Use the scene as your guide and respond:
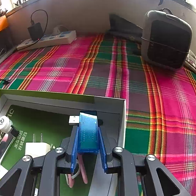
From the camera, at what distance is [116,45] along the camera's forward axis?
292 mm

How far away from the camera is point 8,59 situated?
320 mm

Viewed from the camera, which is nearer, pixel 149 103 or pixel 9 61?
pixel 149 103

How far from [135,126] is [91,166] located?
0.081m

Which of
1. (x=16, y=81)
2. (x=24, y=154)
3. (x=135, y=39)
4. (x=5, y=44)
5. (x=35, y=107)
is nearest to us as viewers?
(x=24, y=154)

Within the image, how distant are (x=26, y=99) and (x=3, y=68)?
277 mm

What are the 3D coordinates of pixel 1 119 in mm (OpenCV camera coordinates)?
(-165, 35, 127)

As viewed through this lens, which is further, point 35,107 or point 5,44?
point 5,44

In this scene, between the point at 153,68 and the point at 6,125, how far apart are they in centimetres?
31.8

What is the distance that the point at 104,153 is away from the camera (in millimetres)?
75

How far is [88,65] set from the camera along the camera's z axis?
0.228 metres

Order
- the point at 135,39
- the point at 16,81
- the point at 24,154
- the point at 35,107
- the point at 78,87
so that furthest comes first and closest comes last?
the point at 135,39 > the point at 16,81 > the point at 78,87 > the point at 35,107 > the point at 24,154

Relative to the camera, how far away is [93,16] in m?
0.316

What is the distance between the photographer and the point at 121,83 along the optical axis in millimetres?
195

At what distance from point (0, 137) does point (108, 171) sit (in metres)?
0.195

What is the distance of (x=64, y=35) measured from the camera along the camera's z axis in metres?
0.312

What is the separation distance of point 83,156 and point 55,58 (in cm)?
24.7

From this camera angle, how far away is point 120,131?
0.127 m

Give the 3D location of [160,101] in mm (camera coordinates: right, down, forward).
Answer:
(111, 5, 167)

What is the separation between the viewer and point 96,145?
104 mm

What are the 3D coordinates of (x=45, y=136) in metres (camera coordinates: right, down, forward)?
(-0.075, 0.055, 0.134)

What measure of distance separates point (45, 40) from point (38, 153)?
0.356 m

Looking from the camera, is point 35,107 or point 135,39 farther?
point 135,39
